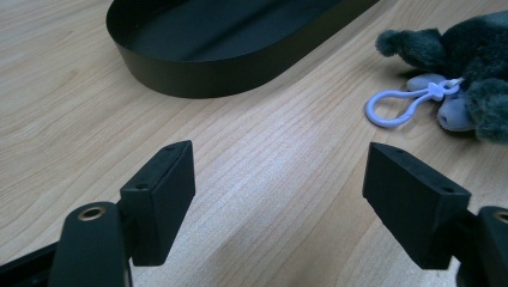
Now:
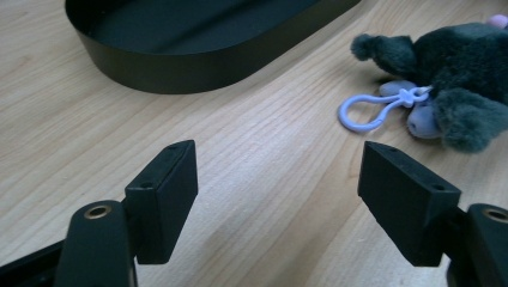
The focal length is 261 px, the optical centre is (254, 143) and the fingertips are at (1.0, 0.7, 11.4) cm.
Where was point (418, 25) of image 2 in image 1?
[446, 17]
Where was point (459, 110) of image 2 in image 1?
[494, 101]
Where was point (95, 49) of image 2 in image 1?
[131, 60]
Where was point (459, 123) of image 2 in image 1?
[493, 113]
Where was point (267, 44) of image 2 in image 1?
[292, 46]
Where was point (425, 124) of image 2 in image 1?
[457, 117]
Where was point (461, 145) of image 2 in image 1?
[497, 136]
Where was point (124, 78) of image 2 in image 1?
[158, 85]
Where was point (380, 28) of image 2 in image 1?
[405, 22]
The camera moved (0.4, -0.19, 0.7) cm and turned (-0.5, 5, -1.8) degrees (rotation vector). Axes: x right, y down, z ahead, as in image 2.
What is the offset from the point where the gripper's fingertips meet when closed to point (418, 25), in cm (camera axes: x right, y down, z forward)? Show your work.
Match in image 1: (446, 17)
Lens distortion: small
Corrected for the turn = (446, 17) rotated by (0.5, -5, 1.8) degrees = (417, 27)
Disparity in y = 27 - 25 = 2 px, too small to triangulate
Depth: about 23.5 cm
Right of the camera: about 15.0 cm
Down from the camera: about -10.8 cm
Offset = (right, down, depth) - fingertips = (15.0, -10.8, 23.5) - (1.0, 0.7, 11.4) = (14.0, -11.5, 12.1) cm
Between the fingers? no
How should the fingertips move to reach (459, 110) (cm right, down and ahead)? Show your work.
Match in image 1: (494, 101)
Lens distortion: small
Corrected for the turn = (494, 101) rotated by (0.5, -5, 1.8) degrees = (456, 108)
Disparity in x = 456 - 459 = -3 px, too small to triangulate
Depth: about 12.5 cm
Right of the camera: about 10.0 cm
Down from the camera: about -1.6 cm
Offset = (right, down, depth) - fingertips = (10.0, -1.6, 12.5) - (1.0, 0.7, 11.4) = (9.0, -2.3, 1.1) cm
Between the fingers? no
